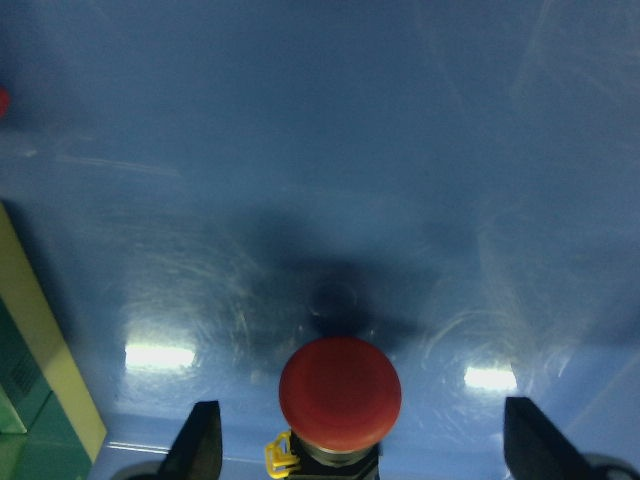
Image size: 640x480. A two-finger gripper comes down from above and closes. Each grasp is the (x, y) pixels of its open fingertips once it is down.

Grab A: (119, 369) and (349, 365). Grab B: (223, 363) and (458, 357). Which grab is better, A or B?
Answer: B

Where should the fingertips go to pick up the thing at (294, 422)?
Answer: [[227, 360], [451, 366]]

